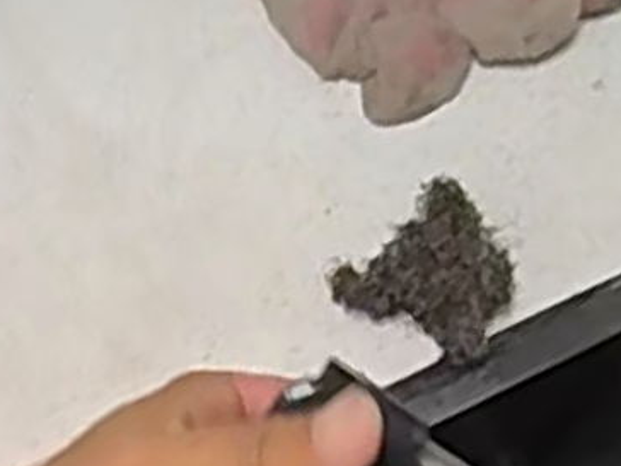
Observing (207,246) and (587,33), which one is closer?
(207,246)

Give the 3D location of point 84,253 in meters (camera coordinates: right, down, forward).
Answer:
(-0.102, 0.009, 0.610)

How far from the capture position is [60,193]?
23.90 inches

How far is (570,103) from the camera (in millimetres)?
679

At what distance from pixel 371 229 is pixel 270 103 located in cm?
8.4

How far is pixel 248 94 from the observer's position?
2.160 feet

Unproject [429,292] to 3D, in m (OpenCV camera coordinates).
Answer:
(0.051, 0.026, 0.587)

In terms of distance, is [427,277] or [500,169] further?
[500,169]

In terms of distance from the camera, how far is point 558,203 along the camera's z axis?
65.2 cm

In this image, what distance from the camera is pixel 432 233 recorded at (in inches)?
24.12

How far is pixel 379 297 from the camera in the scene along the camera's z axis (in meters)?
0.59

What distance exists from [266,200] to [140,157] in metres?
0.06

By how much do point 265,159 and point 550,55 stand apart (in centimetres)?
16.1

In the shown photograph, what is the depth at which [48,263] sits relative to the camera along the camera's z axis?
60.1 cm

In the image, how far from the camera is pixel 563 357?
61.4 centimetres

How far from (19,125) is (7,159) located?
0.067ft

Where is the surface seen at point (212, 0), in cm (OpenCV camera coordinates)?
(-5.0, -11.8, 68.0)

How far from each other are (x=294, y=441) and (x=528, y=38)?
430 mm

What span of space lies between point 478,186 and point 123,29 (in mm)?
191

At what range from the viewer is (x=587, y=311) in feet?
2.06
